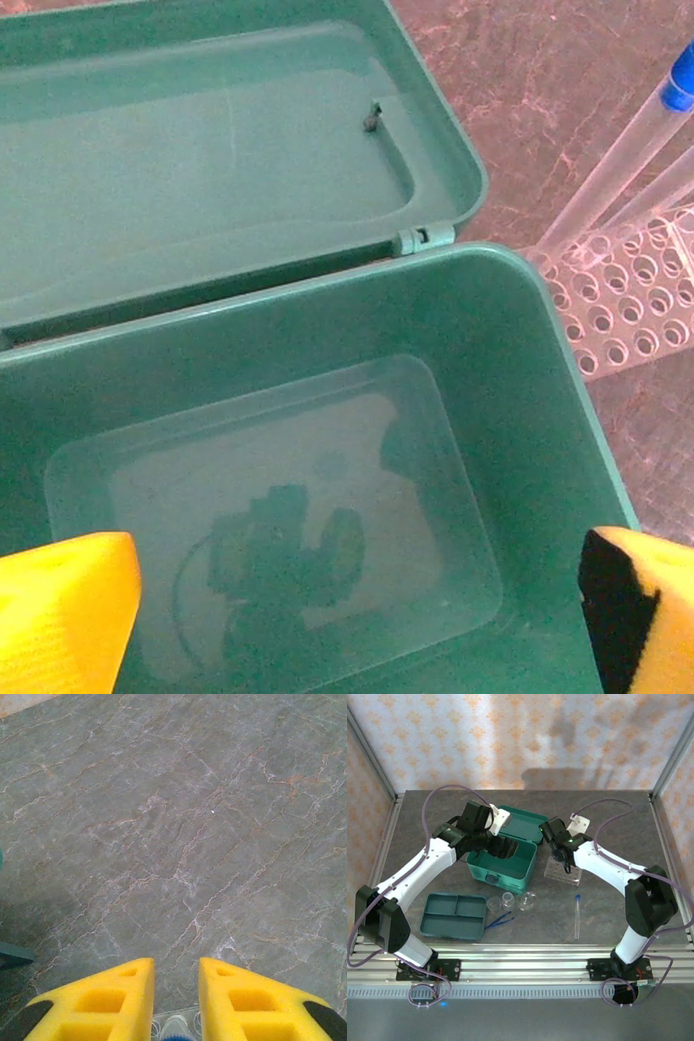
- Not the pixel distance, the real one: how far is the surface at (460, 568) from the teal hinged case located at (531, 419), in centimetres? Tell me briefly.
- Approximately 10.6 centimeters.
- Not the pixel distance, the real one: how far is the tilted blue-capped tube located at (659, 116) from the rack located at (645, 290), in centimetres? Tell me briefly.
- Approximately 15.3 centimeters.
- Not the pixel distance, the real one: how far is the surface at (604, 392) from the surface at (545, 531), in centimetres? Tell me briefly.
- Approximately 12.3 centimeters.
- Not the pixel distance, the real one: how far is the surface at (471, 211) from the surface at (517, 284), in centimetres? Tell me briefly.
- Approximately 3.0 centimeters.
- Not the pixel distance, the real one: how far is the surface at (396, 30) from the surface at (333, 31), in centimetres? Tell me briefly.
- Approximately 4.3 centimeters.
- Can you tell me whether the rack located at (645, 290) or the tilted blue-capped tube located at (659, 116) is closer to the camera? Tell me briefly.
- That would be the tilted blue-capped tube.
